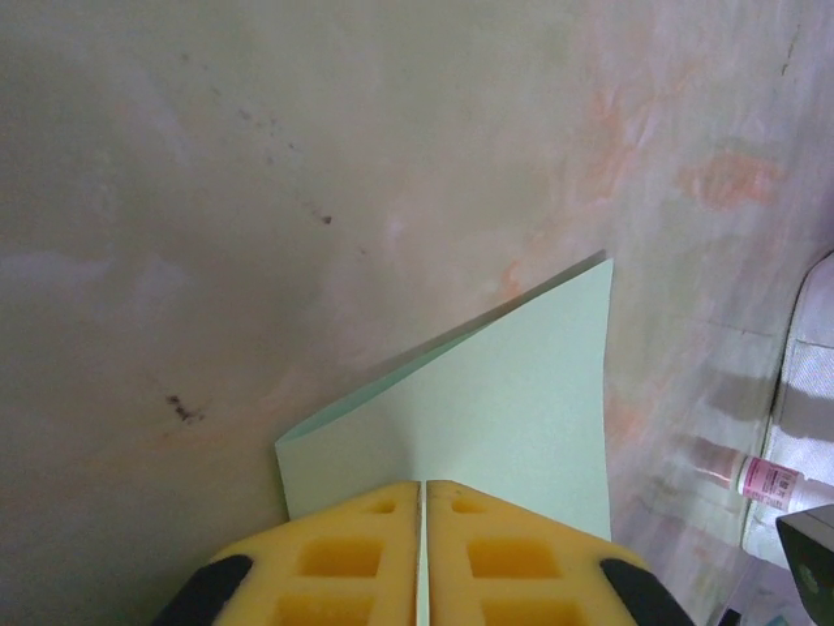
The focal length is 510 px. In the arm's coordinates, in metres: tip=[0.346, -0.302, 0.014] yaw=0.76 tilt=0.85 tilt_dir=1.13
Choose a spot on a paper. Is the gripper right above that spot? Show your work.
Paper: at (497, 414)
Going straight down, the gripper lands at: (422, 472)
Offset right in the picture: about 0.022 m
Offset up in the picture: about 0.006 m
Picture right, in the arm's axes = (cos(yaw), sin(yaw)) = (cos(0.76), sin(0.76)) = (0.725, 0.689)
Picture up, in the arm's axes = (-sin(yaw), cos(yaw)) = (-0.689, 0.725)
Move = offset right * picture right + offset up * picture up = 0.022 * (0.725, 0.689) + 0.006 * (-0.689, 0.725) = (0.012, 0.020) m
Goal = tip + move = (0.346, -0.302) + (0.012, 0.020) = (0.358, -0.282) m
Distance to move = sqrt(0.012^2 + 0.020^2) = 0.023 m
Lined up (within 0.02 m)? 0.023 >= 0.02, so no
